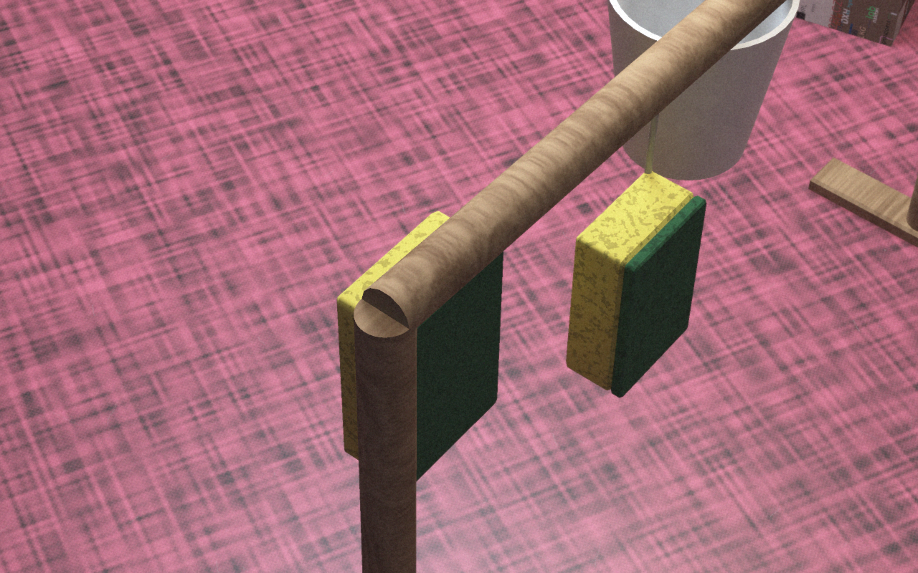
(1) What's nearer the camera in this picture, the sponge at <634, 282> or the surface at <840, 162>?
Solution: the sponge at <634, 282>
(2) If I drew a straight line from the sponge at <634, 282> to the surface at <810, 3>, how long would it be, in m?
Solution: 0.66 m
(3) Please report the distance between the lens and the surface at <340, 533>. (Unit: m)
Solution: 1.14 m
